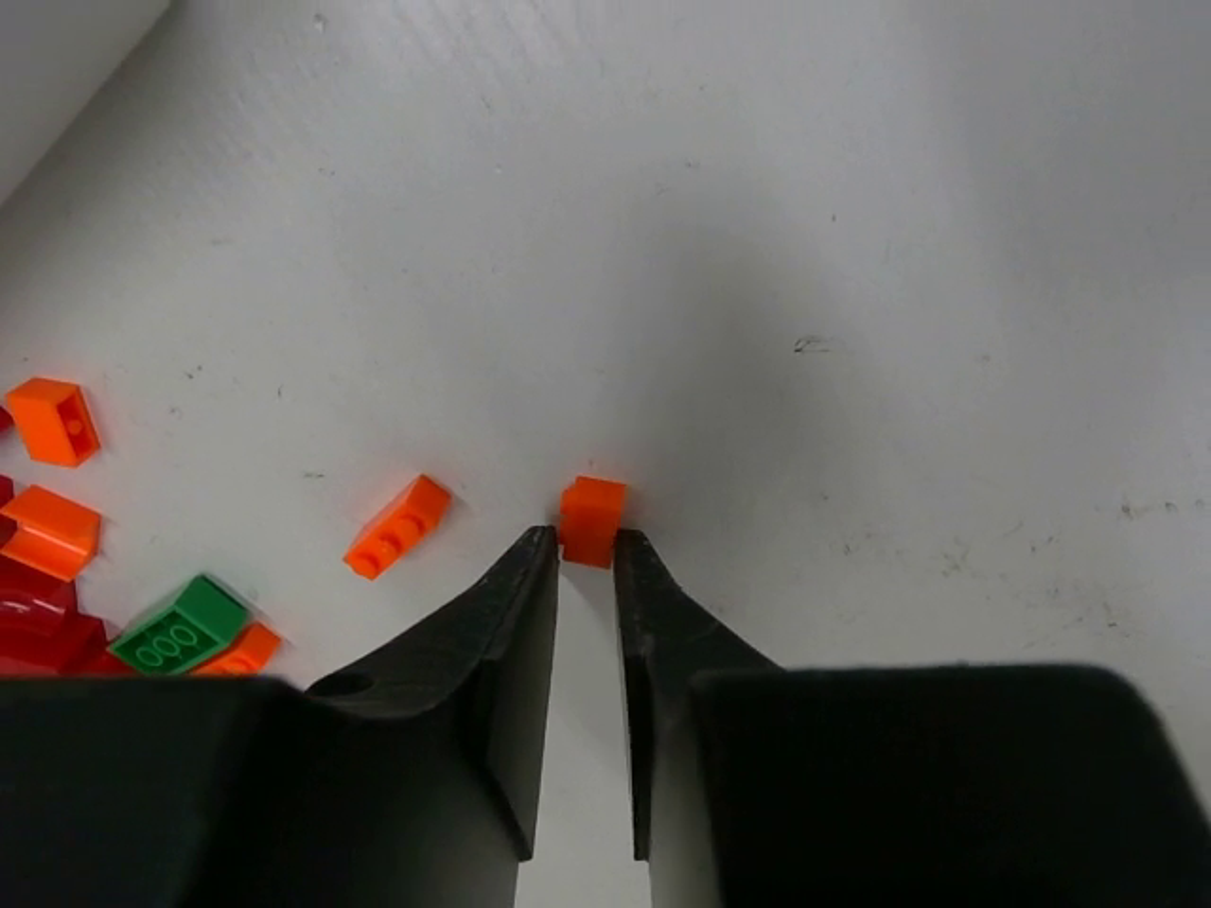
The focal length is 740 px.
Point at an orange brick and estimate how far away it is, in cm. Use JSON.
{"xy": [413, 511], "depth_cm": 14.3}
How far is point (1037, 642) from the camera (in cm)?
15.0
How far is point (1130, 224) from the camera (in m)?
0.102
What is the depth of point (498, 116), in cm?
10.5
